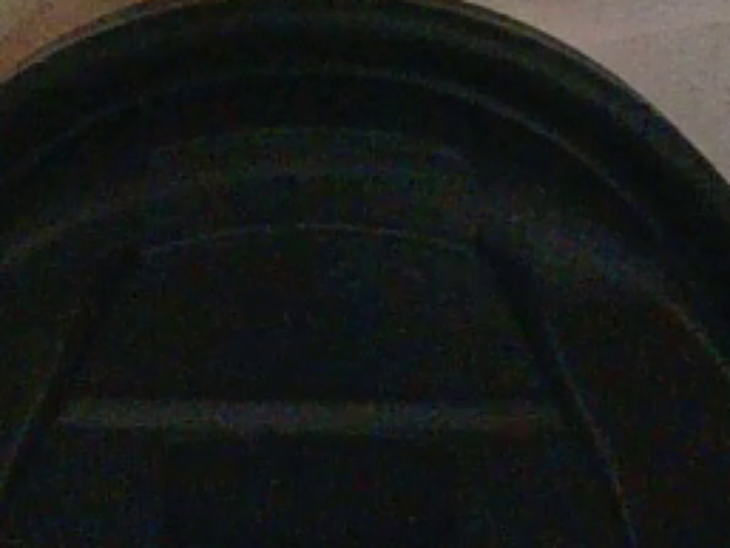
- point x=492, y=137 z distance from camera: 8.5 cm
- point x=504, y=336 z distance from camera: 7.6 cm
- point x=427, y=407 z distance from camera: 7.7 cm
